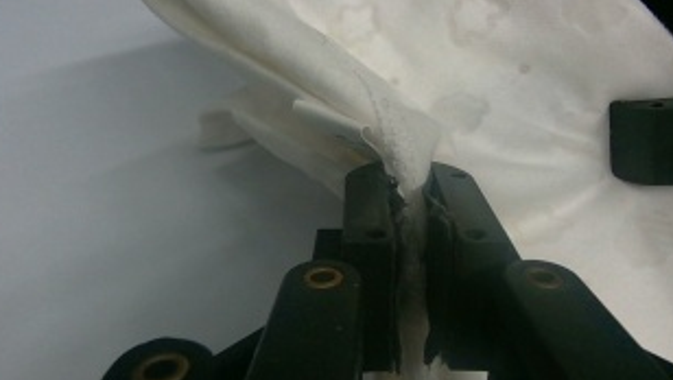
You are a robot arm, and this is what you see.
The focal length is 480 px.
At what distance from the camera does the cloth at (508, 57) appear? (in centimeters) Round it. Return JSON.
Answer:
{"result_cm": 12}
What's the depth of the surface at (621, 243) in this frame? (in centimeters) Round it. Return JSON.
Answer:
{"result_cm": 11}
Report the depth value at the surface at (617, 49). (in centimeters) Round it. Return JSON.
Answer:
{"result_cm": 11}
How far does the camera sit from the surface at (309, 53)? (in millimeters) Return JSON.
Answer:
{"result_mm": 98}
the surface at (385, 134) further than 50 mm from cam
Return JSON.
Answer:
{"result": true}
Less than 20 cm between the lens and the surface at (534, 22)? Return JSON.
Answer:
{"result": true}
